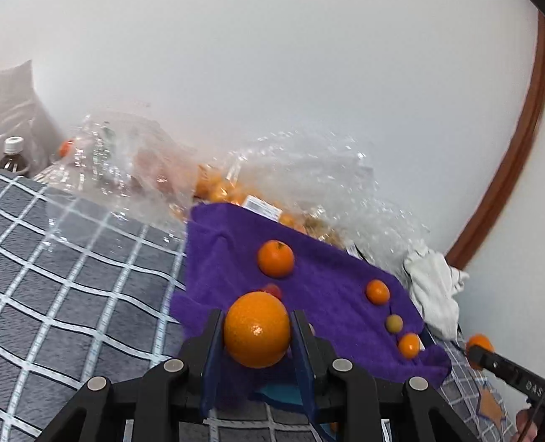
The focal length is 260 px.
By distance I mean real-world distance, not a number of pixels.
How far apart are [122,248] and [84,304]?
0.244 feet

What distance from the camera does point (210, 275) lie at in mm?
199

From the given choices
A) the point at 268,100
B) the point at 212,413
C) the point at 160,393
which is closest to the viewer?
the point at 160,393

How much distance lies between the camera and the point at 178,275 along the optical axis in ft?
0.721

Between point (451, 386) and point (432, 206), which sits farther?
point (432, 206)

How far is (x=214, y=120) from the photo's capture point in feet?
1.358

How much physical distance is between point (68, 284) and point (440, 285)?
1.830 feet

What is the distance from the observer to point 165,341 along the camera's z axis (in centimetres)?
15.7

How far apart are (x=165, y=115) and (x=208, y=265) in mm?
316

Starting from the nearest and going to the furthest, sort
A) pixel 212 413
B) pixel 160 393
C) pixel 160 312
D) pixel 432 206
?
pixel 160 393
pixel 212 413
pixel 160 312
pixel 432 206

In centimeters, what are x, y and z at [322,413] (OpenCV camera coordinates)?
(1.6, 5.5, 5.8)

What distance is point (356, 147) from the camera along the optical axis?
0.481m

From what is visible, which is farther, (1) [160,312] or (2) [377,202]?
(2) [377,202]

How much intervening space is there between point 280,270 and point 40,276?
23.8 centimetres

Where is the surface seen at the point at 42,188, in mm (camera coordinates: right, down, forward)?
(-239, -44, 189)

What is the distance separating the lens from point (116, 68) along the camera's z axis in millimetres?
332

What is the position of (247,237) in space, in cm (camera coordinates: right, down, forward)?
(-3.0, 2.0, 31.1)

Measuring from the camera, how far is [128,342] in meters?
0.139

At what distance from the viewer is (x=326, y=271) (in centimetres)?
37.0

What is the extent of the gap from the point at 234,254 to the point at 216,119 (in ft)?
0.873

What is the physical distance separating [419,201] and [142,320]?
0.632 m

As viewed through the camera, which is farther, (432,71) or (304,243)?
(432,71)

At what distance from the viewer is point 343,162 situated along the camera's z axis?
0.479 meters
